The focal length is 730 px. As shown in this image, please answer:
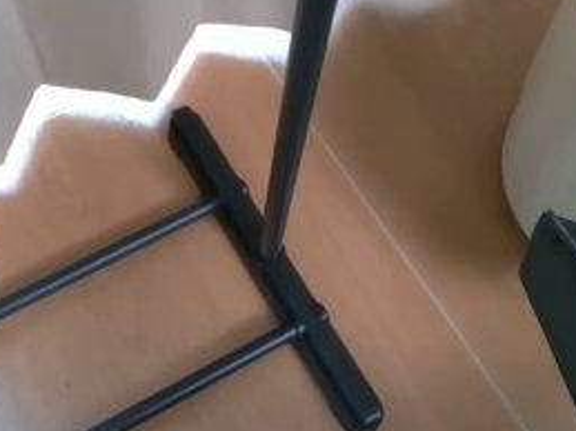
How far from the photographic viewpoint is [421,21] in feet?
3.136

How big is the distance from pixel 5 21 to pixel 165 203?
9.78 inches

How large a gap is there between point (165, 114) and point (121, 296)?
0.231 m

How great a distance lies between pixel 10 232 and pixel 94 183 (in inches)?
4.27

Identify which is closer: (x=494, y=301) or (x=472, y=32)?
(x=494, y=301)

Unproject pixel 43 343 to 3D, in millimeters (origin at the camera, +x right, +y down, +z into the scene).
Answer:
(-251, 131, 714)

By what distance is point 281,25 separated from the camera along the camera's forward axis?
0.873 meters

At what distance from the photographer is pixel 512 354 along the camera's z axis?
76.1 centimetres

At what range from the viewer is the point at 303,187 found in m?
0.827

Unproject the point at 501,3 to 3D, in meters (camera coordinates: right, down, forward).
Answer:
(0.267, -0.269, 0.978)

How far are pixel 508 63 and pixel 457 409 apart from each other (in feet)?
1.450

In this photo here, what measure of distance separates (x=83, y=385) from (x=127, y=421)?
0.201 ft

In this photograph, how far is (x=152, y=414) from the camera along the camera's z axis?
2.242 feet

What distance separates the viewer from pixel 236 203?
0.778m

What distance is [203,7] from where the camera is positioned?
2.780 ft

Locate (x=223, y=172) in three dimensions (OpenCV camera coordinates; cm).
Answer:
(-7.2, -4.7, 79.4)

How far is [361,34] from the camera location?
3.076 feet

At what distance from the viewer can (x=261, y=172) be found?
0.830 meters

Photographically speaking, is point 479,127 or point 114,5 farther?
point 479,127

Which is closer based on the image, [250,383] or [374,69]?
[250,383]

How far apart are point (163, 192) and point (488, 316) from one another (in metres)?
0.373
